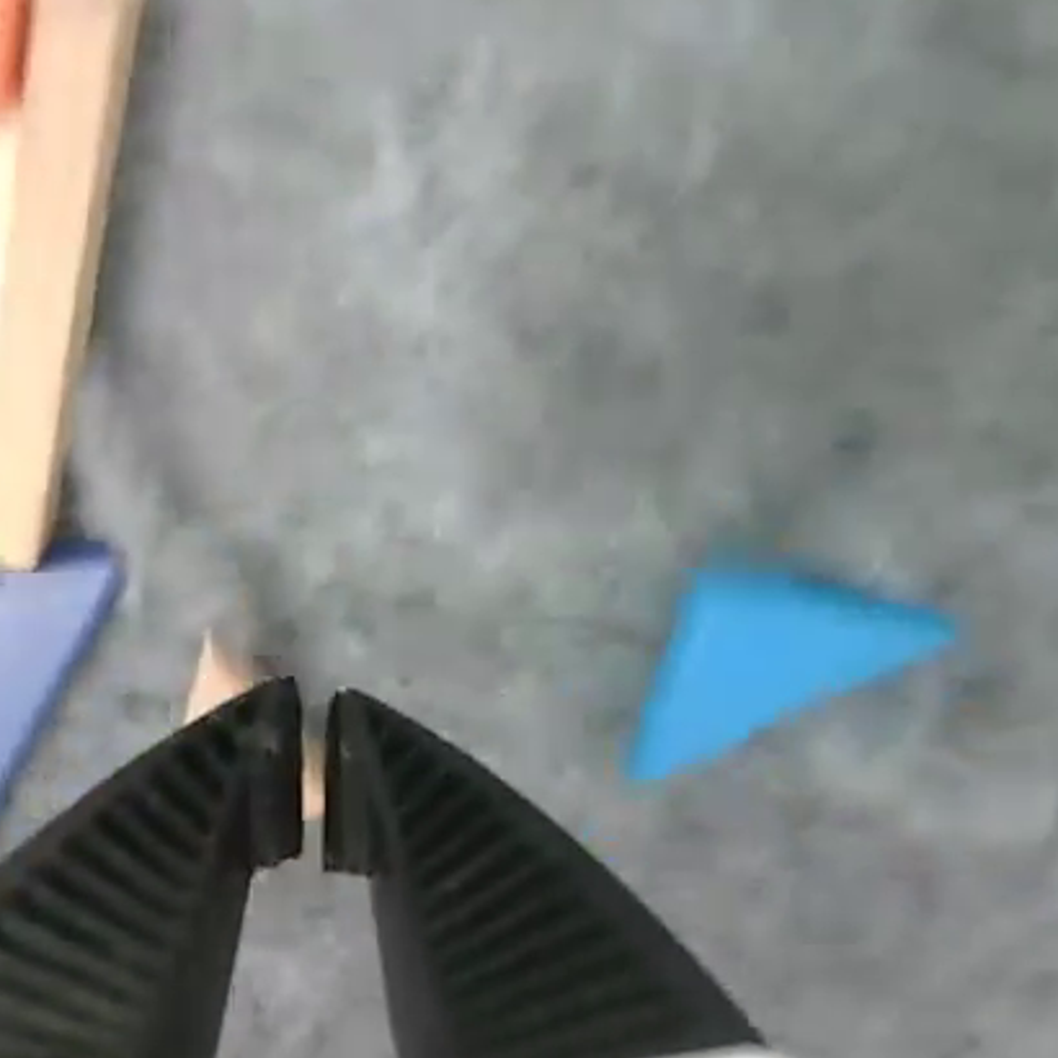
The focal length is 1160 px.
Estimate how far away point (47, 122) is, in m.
0.13
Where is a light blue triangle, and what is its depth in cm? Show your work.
Pixel: (780, 659)
Opposite edges: (729, 565), (796, 710)
Size in pixels = sqrt((796 - 729)**2 + (710 - 565)**2) = 160 px
Real size ~ 2.2 cm
Distance from the camera = focal length * real size / size in pixels = 1160 * 2.2 / 160 = 15.9 cm
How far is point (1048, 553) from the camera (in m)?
0.16
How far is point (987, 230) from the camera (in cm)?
14.4
